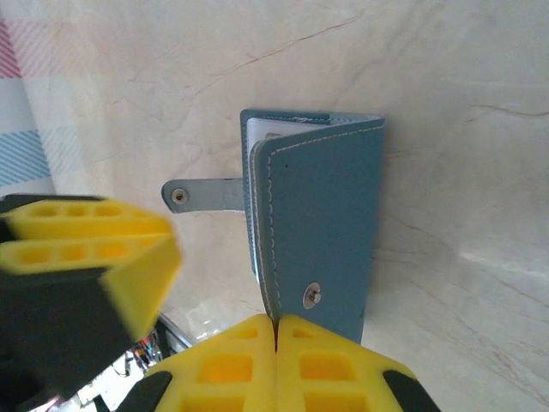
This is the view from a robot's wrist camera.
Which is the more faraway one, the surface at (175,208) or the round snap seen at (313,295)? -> the surface at (175,208)
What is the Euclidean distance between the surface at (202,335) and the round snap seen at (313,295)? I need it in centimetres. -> 24.0 centimetres
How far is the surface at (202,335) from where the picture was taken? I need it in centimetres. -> 31.8 centimetres
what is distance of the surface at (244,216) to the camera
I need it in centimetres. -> 21.5 centimetres
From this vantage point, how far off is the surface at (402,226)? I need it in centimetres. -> 13.9 centimetres
